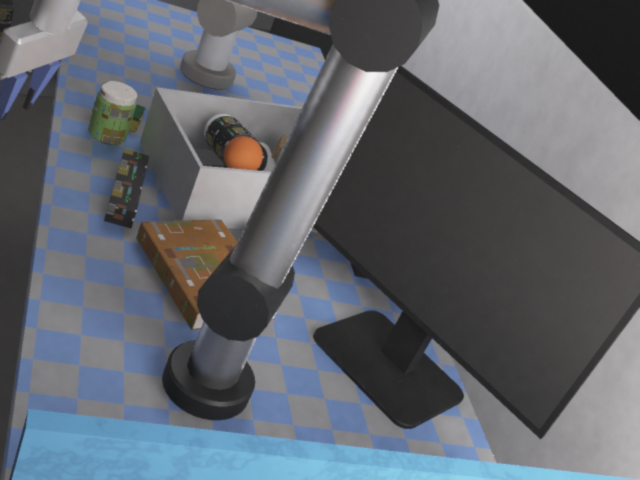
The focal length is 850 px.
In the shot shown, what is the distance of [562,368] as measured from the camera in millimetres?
1134

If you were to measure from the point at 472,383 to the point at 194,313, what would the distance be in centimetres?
71.0

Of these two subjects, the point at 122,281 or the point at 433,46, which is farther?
the point at 433,46

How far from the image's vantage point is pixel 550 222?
3.647 ft

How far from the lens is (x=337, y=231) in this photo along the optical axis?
1.369m

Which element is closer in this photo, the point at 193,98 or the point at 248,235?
the point at 248,235

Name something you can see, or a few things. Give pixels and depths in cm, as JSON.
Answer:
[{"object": "monitor", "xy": [470, 266], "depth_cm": 120.7}, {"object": "box", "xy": [127, 189], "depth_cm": 142.0}]

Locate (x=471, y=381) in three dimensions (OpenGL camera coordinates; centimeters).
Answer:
(30.6, -28.6, -172.5)

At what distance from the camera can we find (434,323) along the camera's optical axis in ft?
4.154

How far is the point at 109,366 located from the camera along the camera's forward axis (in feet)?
3.709

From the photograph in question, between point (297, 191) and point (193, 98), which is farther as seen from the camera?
point (193, 98)

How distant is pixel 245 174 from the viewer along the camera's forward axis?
143.8 centimetres

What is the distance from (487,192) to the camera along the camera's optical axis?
3.834 ft

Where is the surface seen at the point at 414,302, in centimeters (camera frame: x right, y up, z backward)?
(14.2, -9.4, -128.5)

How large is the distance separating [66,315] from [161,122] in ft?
1.580

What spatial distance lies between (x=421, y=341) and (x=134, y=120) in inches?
28.28

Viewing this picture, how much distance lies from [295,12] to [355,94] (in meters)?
0.103

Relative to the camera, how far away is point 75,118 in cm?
160.8
